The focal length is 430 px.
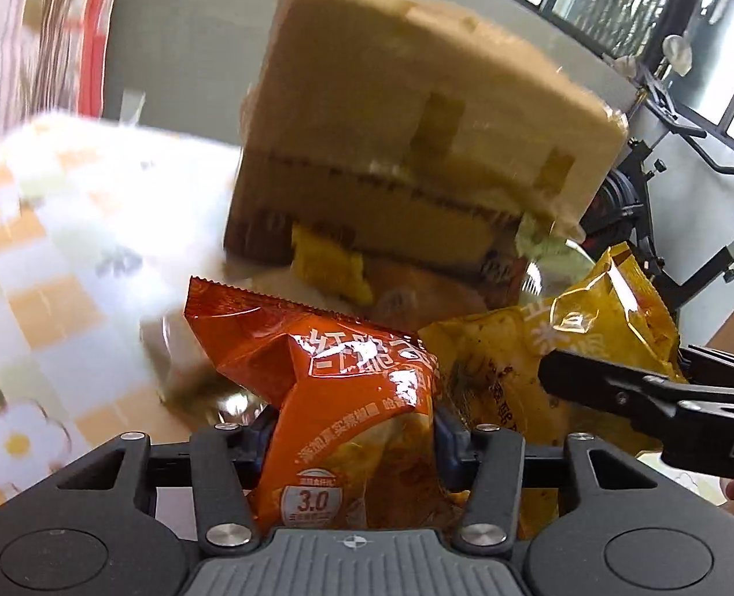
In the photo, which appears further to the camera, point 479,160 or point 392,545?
point 479,160

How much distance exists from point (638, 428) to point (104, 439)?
0.230 m

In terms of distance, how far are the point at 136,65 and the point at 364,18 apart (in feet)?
4.250

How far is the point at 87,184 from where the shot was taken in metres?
0.332

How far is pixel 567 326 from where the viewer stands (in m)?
0.172

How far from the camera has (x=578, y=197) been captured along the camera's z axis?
333 mm

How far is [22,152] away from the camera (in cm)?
33.3

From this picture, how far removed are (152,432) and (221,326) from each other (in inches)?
4.03

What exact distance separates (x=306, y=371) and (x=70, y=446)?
14.9 cm

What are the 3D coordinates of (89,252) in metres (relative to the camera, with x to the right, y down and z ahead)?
(-0.203, -0.034, 0.270)

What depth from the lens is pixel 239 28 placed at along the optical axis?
1.146 m

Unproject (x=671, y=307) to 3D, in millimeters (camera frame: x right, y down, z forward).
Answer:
(1067, 29, 1241)

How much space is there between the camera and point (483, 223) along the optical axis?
335mm

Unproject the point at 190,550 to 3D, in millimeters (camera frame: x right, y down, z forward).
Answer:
(-27, 40, 55)

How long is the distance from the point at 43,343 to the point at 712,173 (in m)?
2.002

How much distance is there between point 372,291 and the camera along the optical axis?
1.034 ft

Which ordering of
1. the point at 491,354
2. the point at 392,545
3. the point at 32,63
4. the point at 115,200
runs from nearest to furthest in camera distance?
the point at 392,545 < the point at 491,354 < the point at 115,200 < the point at 32,63

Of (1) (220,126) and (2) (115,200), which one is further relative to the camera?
(1) (220,126)

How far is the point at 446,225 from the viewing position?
33.1 cm

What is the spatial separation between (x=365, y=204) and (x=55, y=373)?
9.22 inches

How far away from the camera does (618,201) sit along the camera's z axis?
146.7cm

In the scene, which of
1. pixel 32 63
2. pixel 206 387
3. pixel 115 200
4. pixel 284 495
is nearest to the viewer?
pixel 284 495

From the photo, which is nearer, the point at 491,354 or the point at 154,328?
the point at 491,354
